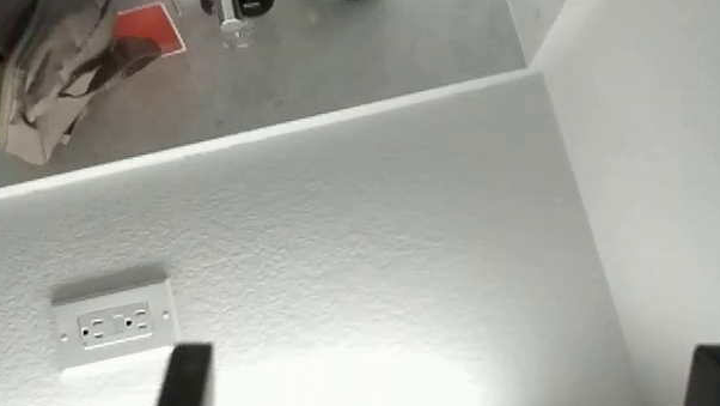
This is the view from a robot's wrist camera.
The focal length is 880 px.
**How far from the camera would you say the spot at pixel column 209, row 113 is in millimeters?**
846

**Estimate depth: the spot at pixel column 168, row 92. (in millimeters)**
847

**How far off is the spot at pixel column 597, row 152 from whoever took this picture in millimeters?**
795

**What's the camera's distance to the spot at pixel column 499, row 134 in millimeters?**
872

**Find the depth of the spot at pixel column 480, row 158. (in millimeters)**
864

